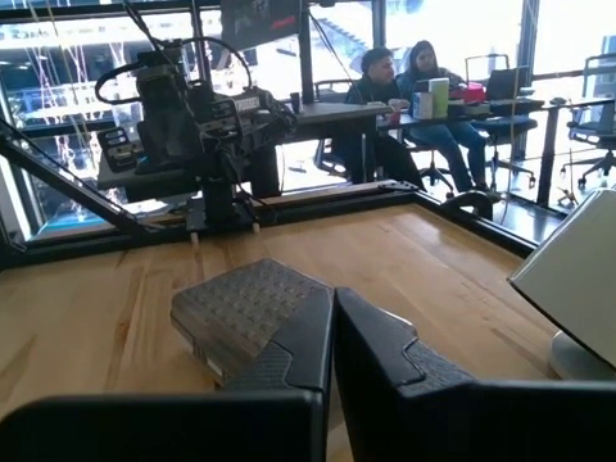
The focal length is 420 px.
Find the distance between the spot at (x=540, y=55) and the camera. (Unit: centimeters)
360.4 centimeters
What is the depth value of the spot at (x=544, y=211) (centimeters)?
310.8 centimeters
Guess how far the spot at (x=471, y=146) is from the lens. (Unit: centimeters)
301.8 centimeters
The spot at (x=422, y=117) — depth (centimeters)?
250.7 centimeters
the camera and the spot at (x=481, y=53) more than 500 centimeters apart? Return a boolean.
false
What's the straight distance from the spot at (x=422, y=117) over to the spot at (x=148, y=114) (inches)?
88.0 inches
